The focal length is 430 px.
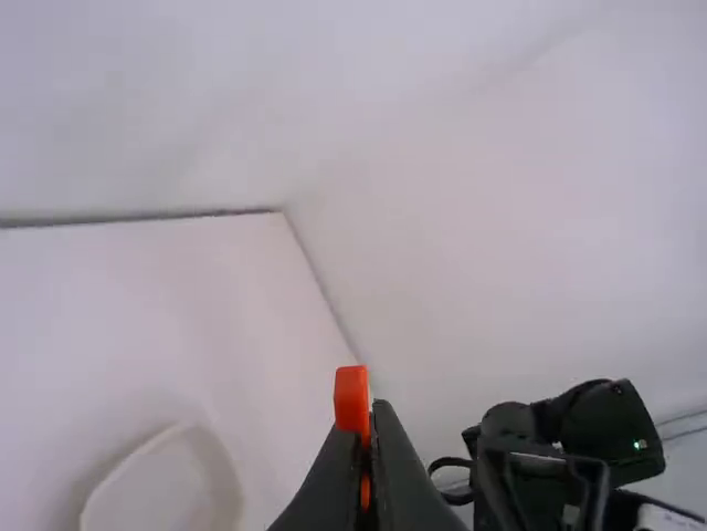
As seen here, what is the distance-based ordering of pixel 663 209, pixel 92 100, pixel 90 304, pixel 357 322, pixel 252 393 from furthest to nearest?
pixel 357 322, pixel 663 209, pixel 252 393, pixel 90 304, pixel 92 100

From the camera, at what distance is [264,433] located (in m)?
0.656

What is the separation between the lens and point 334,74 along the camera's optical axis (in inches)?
20.78

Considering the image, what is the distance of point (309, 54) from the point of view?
460 mm

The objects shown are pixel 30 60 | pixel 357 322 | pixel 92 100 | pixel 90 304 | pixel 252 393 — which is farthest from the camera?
pixel 357 322

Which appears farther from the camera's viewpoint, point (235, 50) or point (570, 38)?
point (570, 38)

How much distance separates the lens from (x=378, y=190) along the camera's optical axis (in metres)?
0.986

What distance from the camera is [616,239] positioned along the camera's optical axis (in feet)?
2.818

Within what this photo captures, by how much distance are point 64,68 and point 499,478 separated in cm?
38.6

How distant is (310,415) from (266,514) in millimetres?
219

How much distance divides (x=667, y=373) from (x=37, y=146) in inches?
42.40

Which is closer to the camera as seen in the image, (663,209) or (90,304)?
(90,304)

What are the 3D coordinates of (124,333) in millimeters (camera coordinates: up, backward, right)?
(-76, -511, -285)

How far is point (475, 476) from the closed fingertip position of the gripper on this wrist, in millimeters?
182

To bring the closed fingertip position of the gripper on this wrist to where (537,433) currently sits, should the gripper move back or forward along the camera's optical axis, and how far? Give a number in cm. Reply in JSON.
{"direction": "forward", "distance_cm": 24.0}

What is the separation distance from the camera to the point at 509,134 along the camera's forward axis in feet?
2.914

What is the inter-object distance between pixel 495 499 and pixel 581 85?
85.9 cm

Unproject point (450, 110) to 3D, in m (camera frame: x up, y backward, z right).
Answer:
(0.339, -0.915, 0.185)

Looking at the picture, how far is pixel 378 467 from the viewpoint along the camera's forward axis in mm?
67

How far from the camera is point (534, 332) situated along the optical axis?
3.059 feet

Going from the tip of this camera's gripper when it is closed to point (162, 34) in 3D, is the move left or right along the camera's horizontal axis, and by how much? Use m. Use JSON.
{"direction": "left", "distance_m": 0.151}

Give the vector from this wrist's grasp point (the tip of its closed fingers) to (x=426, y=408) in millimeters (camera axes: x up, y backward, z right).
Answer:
(-297, -932, 152)

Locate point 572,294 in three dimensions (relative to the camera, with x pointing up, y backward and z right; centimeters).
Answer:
(-5.3, -89.9, 43.9)

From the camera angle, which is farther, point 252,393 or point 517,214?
point 517,214

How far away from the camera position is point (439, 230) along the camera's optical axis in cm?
96.1

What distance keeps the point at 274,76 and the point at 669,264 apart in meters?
0.816

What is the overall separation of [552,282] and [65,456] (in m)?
0.860
